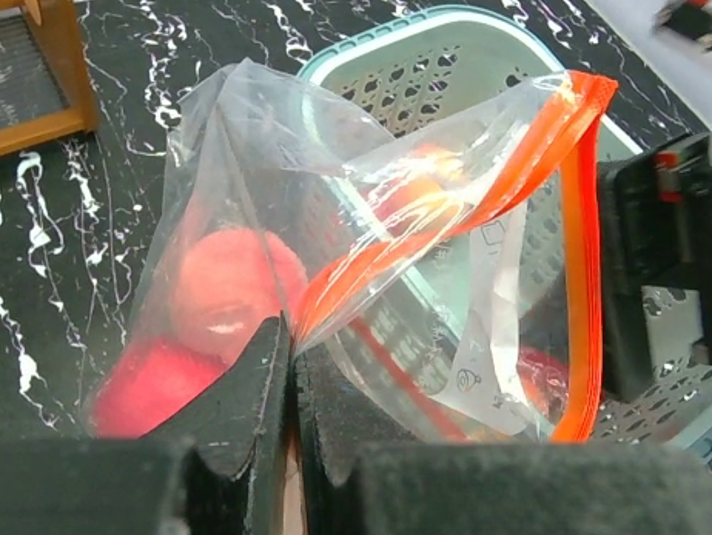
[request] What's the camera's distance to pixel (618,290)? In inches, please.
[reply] 9.8 in
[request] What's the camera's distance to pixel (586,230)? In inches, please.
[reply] 7.5 in
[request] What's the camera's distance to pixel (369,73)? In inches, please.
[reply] 15.5 in
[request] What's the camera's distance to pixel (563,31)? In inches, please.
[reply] 28.3 in
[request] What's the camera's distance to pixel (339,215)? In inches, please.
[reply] 6.2 in
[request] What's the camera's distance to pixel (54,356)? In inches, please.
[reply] 16.2 in
